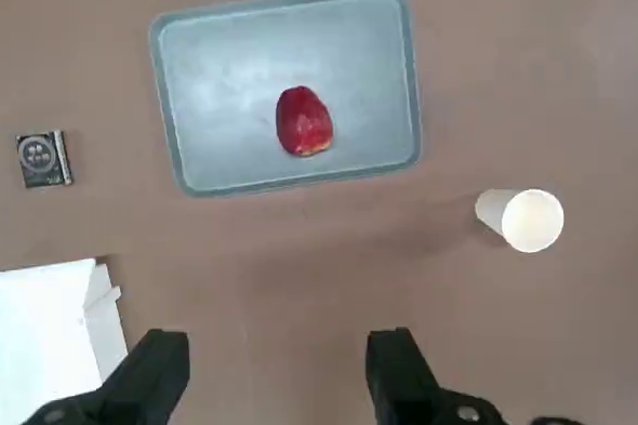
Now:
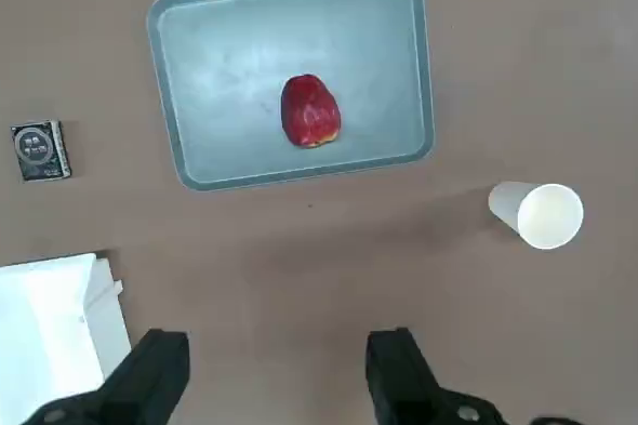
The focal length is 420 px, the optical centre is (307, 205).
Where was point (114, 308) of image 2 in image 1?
[112, 313]
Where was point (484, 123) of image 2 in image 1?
[470, 133]
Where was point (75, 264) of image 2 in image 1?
[75, 268]
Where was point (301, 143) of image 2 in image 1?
[295, 151]
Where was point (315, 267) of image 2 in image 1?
[309, 272]
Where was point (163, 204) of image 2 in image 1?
[162, 211]
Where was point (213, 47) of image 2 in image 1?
[211, 60]
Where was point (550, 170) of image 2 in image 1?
[534, 178]
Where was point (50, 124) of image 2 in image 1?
[53, 134]
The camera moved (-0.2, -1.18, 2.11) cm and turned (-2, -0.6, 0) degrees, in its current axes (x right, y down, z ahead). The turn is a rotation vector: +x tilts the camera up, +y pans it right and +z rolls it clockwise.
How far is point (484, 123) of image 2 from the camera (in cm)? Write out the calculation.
In image 1: (470, 133)
Lens distortion: small
Corrected for the turn = (470, 133) rotated by (2, 0.6, 0) degrees = (476, 117)
Disparity in x = 476 − 484 = -8 px, too small to triangulate
Depth by eye ≈ 56.5 cm
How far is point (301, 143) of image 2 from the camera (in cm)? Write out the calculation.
In image 1: (295, 151)
Lens distortion: small
Corrected for the turn = (295, 151) rotated by (2, 0.6, 0) degrees = (299, 136)
Disparity in y = 136 − 143 = -7 px, too small to triangulate
Depth by eye ≈ 50.4 cm
